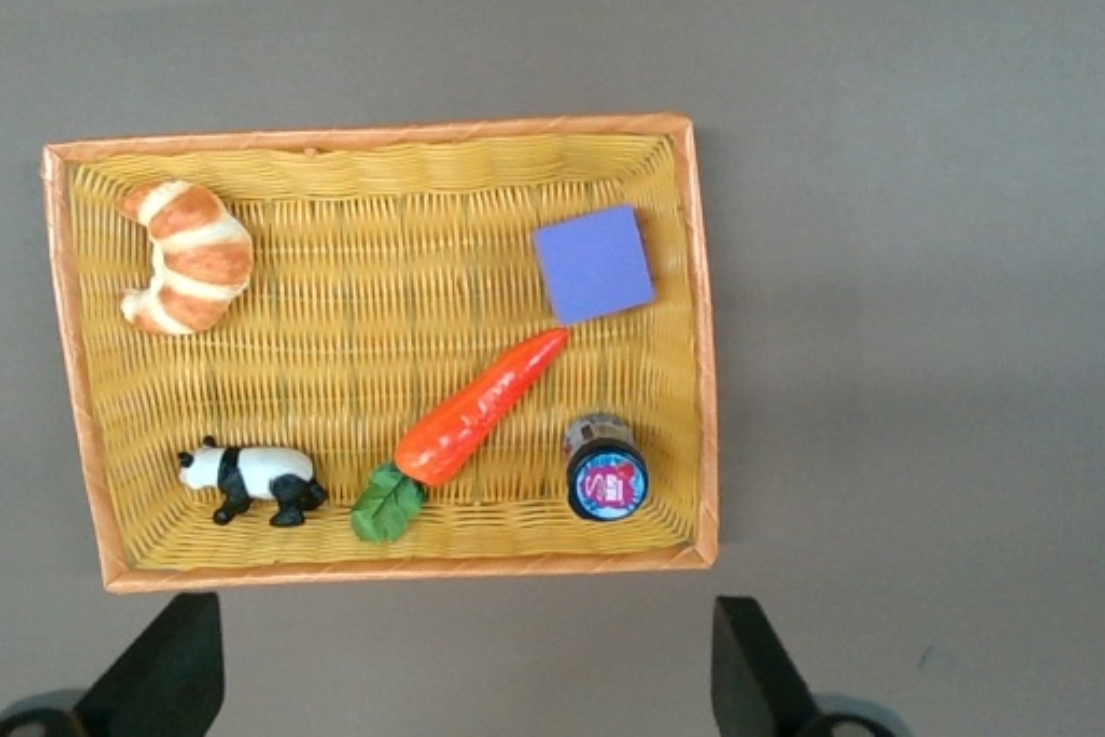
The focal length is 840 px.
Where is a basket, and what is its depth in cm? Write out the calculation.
Location: (395, 279)
Edge pixels: (68, 369), (711, 338)
Apparent size = √((711 - 68)² + (369 - 338)²) = 644 px
Physical size ≈ 39.6 cm
Depth = focal length · physical size / apparent size = 840 · 39.6 / 644 = 51.7 cm
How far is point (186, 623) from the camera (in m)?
0.14
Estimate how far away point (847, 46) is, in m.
0.55
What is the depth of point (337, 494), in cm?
58.4
